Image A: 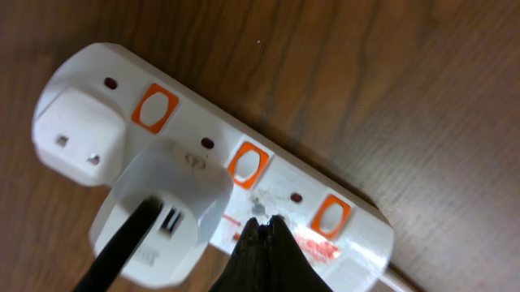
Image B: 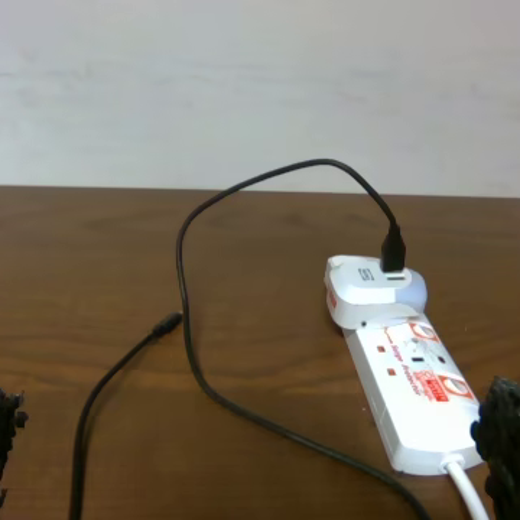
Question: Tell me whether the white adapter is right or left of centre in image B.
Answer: Right.

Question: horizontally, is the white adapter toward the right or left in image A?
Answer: Left.

